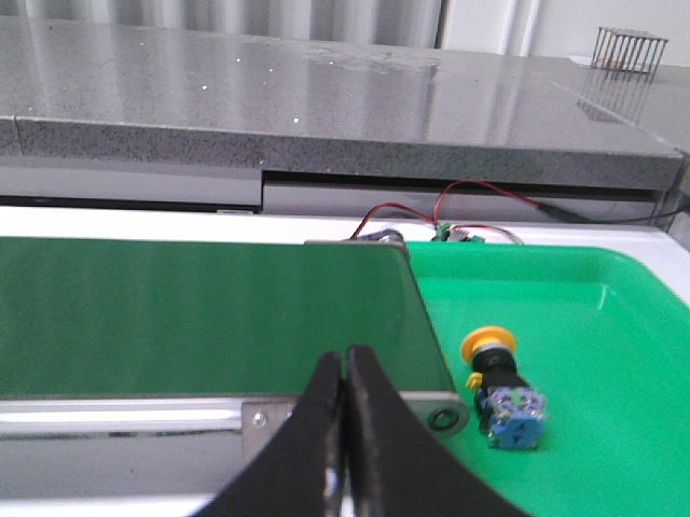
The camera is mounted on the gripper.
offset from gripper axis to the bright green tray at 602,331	209 millimeters to the right, 150 millimeters down
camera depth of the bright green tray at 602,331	441 millimeters
